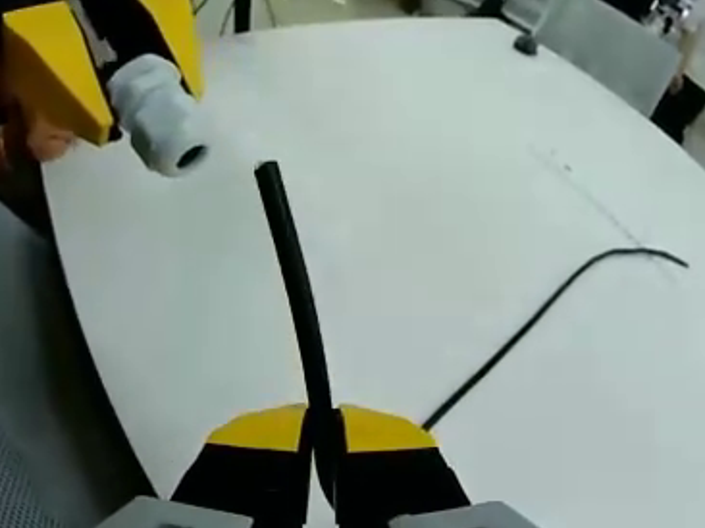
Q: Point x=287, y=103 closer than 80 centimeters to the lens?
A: Yes.
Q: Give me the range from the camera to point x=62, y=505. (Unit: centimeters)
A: Approximately 16.8 centimeters.
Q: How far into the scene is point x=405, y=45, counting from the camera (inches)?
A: Approximately 27.3 inches.
